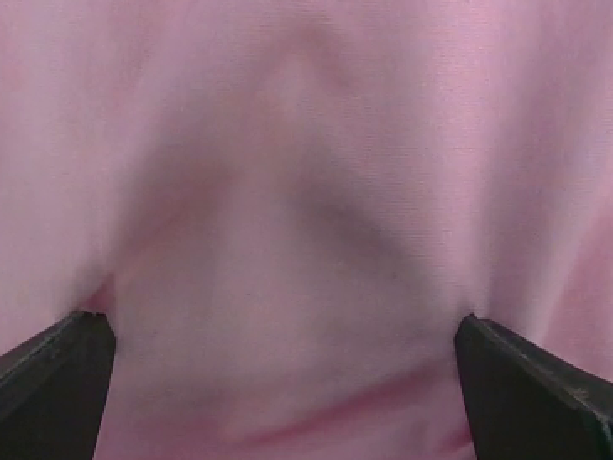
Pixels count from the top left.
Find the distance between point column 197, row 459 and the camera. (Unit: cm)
15.1cm
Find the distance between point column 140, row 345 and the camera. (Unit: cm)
14.4cm
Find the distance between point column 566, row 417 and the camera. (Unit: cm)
9.4cm
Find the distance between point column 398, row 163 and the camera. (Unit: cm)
13.4cm
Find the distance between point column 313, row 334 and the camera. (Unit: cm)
14.4cm
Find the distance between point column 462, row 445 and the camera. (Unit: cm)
14.9cm
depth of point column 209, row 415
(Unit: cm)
14.9cm
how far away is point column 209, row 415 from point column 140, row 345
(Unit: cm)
2.3cm
